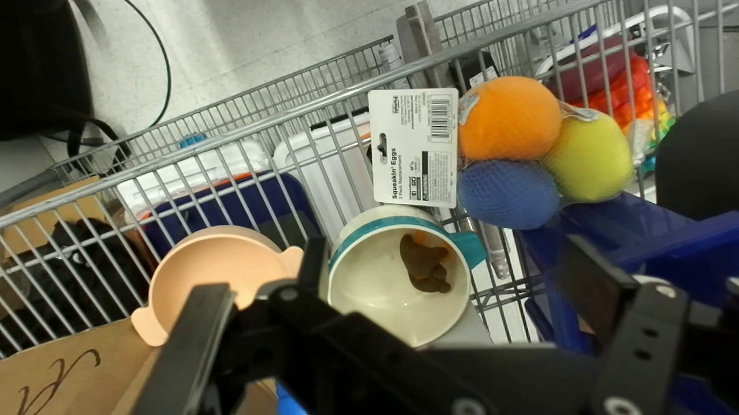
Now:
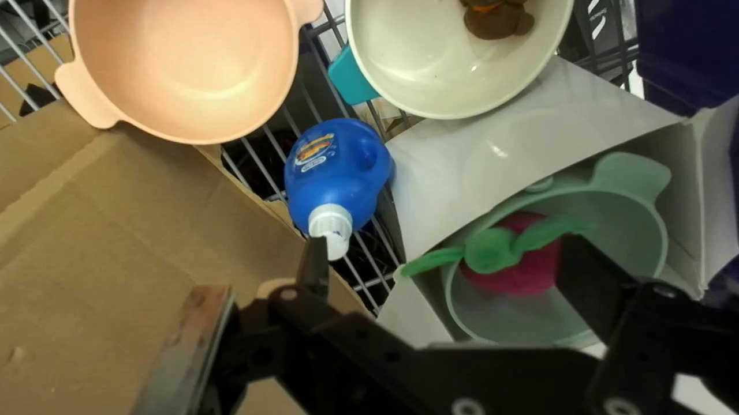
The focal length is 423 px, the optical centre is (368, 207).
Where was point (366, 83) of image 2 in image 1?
hidden
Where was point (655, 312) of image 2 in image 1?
on the gripper
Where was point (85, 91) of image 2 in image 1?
[149, 323]
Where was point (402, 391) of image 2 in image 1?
on the gripper
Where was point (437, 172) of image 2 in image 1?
hidden
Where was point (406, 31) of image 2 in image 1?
[369, 276]
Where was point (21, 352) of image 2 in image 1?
out of view
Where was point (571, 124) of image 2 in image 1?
hidden
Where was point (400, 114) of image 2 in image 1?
hidden
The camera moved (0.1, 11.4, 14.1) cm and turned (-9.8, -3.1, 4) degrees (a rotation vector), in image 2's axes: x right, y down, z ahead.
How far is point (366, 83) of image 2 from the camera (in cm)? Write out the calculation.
Same point in image 1: hidden, so can't triangulate
Depth ≈ 24.8 cm
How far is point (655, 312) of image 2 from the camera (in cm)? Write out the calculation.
Same point in image 1: it moves with the camera, so can't triangulate
Depth ≈ 10.3 cm
